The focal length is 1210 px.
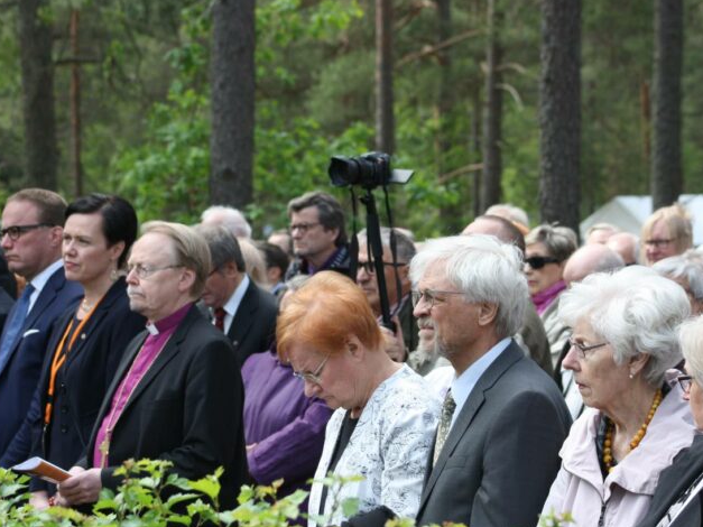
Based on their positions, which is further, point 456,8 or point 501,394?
point 456,8

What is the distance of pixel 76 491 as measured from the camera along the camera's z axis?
443 centimetres

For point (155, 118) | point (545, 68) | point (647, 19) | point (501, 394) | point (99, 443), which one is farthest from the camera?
point (647, 19)

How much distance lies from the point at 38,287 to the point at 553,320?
272 centimetres

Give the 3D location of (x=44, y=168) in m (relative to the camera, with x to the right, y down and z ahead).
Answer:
(-4.61, -1.42, 18.15)

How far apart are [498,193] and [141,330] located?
20867mm

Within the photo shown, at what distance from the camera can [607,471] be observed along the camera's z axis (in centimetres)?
364

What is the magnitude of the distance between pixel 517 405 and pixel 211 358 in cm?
142

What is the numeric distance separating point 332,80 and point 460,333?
2204 centimetres

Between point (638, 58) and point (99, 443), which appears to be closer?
point (99, 443)

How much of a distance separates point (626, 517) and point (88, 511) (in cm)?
225

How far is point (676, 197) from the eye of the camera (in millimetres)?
17875

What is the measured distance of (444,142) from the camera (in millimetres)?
30089

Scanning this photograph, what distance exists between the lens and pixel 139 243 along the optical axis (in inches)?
197

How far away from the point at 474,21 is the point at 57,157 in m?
11.8

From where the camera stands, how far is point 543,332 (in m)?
5.14

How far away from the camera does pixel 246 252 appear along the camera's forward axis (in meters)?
6.99

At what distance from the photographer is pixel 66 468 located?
208 inches

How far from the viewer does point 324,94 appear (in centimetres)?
2592

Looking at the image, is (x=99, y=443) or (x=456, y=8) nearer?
(x=99, y=443)

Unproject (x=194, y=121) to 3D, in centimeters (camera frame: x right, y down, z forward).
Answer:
(-201, -181, 1549)

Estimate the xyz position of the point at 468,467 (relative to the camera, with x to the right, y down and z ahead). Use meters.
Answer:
(0.35, 0.61, 3.61)

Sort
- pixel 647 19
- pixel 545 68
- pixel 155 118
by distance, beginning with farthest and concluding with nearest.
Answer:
pixel 647 19 → pixel 155 118 → pixel 545 68
